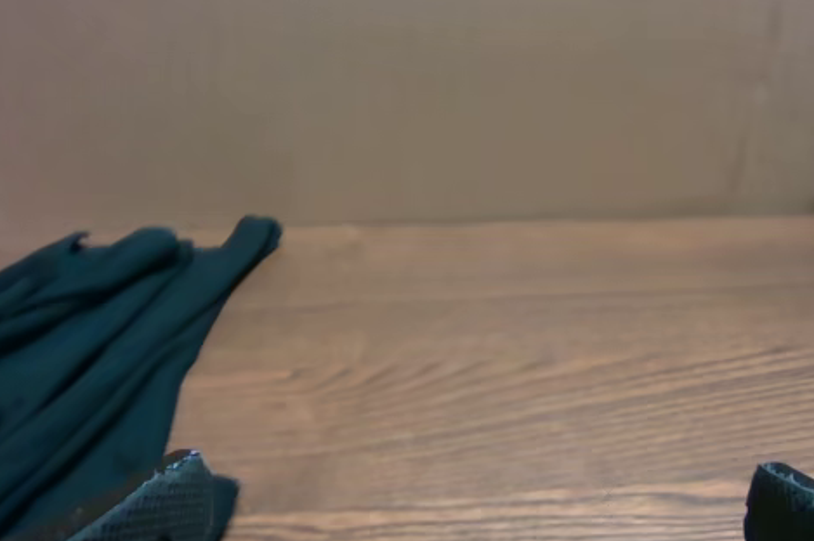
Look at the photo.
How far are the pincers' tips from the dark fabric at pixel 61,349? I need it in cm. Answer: Roughly 42 centimeters.
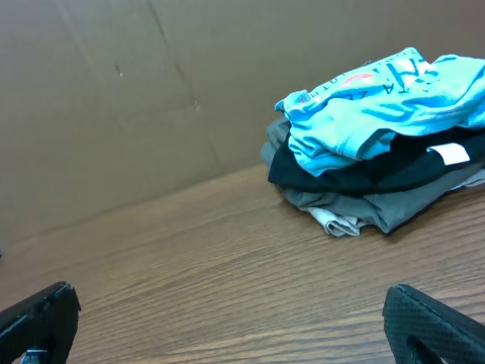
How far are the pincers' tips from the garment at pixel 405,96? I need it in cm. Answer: Roughly 34 centimeters.
